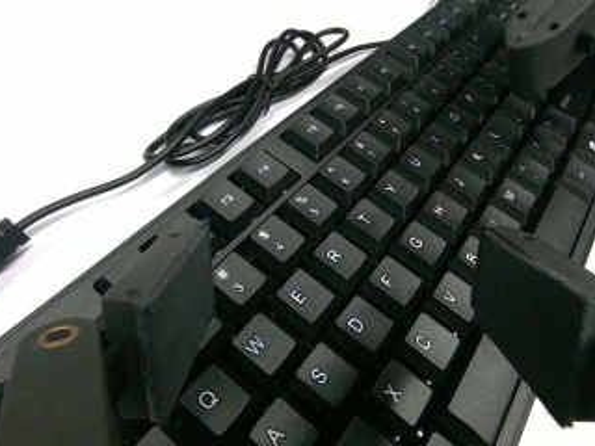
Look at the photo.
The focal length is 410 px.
Question: What depth does the camera see the point at 97,199 at, in centimetres? Reply in plain English.
Answer: Approximately 15.7 cm.

Question: Which of the point at 436,26 or the point at 508,285 is the shorter distance from the camera? Reply in plain English.
Answer: The point at 508,285, I think.

Question: In this image, is the point at 248,209 over 6 cm away from the camera? (yes/no)
Answer: Yes

Question: Give an estimate of the distance between the point at 339,56 and the point at 508,285. Report lengths in centimetres. Reply in plain English.
Answer: It's about 17.5 cm.

